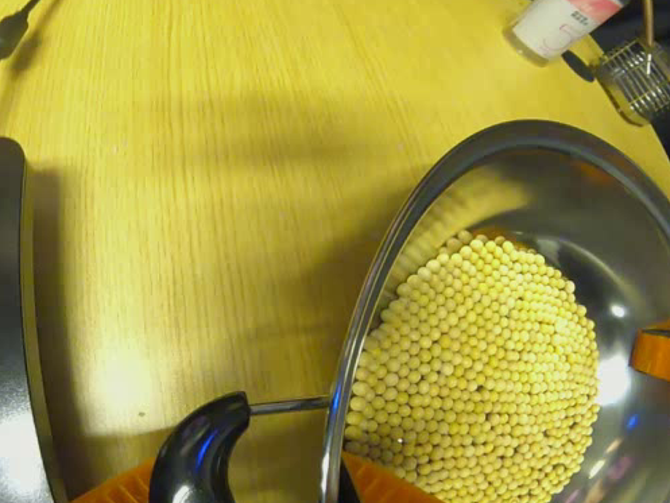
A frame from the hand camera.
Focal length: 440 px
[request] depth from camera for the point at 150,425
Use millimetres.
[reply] 153
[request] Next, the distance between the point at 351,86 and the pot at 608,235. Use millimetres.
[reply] 178
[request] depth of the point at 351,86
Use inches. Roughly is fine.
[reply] 10
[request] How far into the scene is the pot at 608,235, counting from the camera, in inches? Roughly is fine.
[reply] 8
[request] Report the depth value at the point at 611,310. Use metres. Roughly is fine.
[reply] 0.22
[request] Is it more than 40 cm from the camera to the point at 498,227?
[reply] nope
